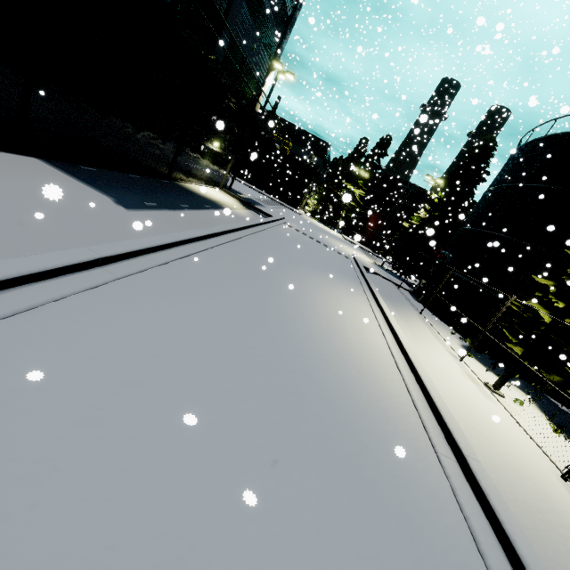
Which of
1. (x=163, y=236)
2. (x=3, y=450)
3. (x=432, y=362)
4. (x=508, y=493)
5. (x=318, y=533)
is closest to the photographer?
(x=3, y=450)

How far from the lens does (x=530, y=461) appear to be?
6477mm

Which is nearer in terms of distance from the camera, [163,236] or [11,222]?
[11,222]

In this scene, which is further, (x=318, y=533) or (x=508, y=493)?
(x=508, y=493)

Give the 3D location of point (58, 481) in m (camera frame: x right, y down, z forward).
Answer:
(-1.81, 1.57, 2.28)

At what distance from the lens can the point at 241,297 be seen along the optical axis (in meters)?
7.07

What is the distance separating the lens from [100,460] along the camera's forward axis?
2.54 metres

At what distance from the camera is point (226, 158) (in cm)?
2223

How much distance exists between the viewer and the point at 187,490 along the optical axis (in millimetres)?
2672

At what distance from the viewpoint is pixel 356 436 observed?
14.8ft

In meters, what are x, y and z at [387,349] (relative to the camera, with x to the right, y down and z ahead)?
(3.19, 2.01, 8.85)

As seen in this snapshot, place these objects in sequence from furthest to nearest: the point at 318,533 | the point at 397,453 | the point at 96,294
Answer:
the point at 96,294 → the point at 397,453 → the point at 318,533

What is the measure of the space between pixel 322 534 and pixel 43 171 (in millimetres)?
10247

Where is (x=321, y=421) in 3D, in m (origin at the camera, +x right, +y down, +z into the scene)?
(0.56, 2.12, 4.41)

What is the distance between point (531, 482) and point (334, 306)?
630 cm

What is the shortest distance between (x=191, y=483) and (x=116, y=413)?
106cm

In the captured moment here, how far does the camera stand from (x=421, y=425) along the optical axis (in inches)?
228

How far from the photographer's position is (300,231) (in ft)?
83.9

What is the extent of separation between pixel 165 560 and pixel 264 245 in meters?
11.9

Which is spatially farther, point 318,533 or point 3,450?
point 318,533

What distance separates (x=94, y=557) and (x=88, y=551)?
0.06 meters

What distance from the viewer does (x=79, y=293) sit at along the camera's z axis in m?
4.34

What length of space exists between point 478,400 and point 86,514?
9.87 meters
